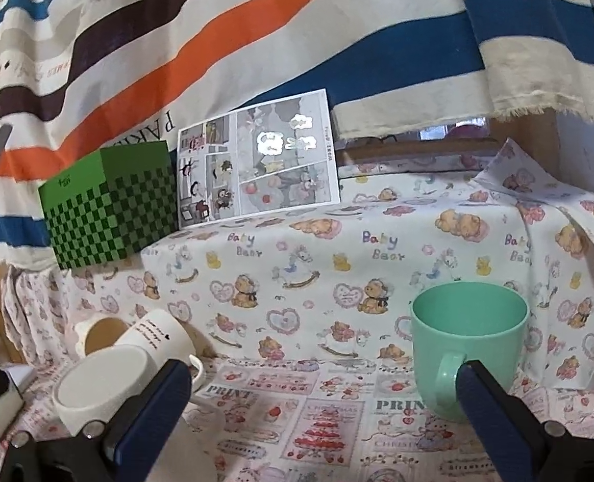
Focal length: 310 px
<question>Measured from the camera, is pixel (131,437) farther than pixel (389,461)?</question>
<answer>no</answer>
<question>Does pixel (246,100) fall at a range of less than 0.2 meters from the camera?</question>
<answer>no</answer>
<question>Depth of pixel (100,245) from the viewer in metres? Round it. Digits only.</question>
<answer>0.33</answer>
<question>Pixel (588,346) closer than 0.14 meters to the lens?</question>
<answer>no</answer>
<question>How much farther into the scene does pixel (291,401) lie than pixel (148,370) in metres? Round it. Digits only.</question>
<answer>0.10</answer>
